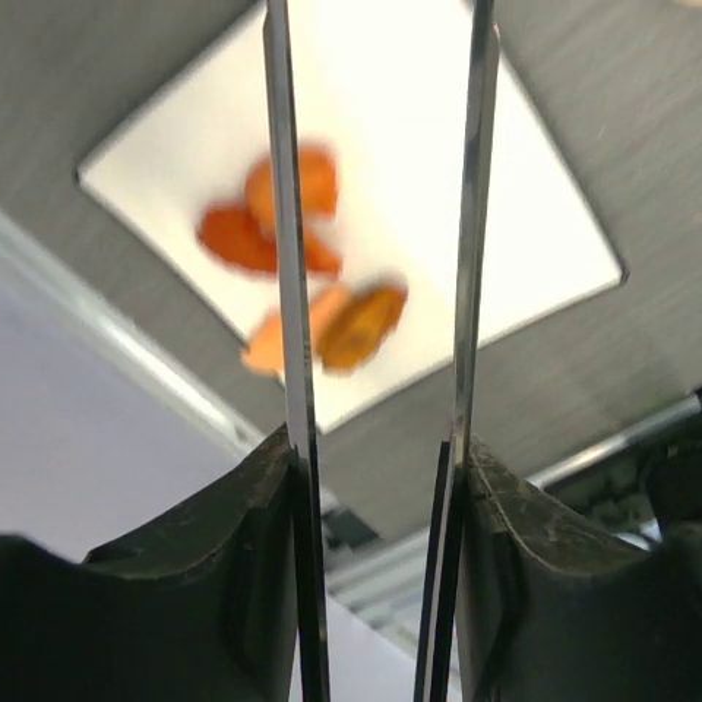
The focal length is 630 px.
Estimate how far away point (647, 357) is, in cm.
39.4
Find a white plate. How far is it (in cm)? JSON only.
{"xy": [379, 51], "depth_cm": 29.4}
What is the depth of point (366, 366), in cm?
39.1
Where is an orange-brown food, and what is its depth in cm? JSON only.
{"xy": [348, 342], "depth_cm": 37.0}
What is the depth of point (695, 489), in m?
0.379
